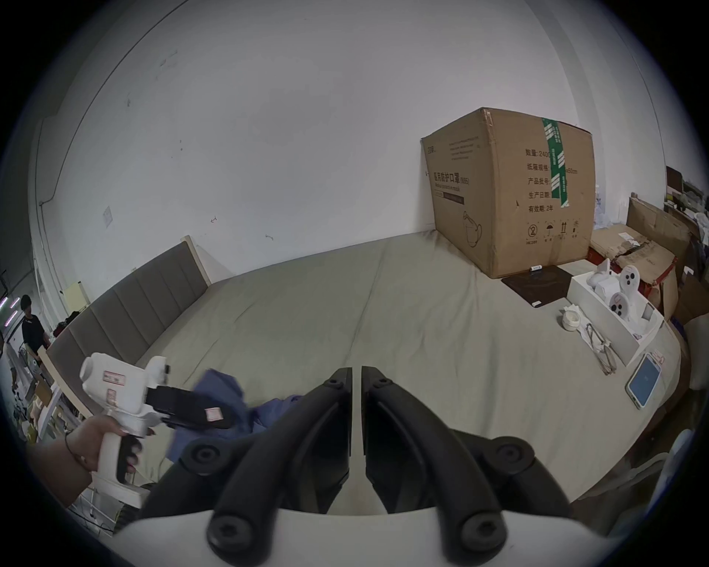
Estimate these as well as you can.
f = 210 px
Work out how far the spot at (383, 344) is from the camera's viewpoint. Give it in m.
0.445 m
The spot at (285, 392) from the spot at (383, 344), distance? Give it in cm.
23.4 cm
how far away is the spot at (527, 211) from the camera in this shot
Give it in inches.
17.4 in
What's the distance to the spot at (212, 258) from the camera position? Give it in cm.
118.7 cm
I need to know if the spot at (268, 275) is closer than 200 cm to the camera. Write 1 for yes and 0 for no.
1
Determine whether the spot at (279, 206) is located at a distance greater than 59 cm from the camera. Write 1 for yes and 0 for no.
1
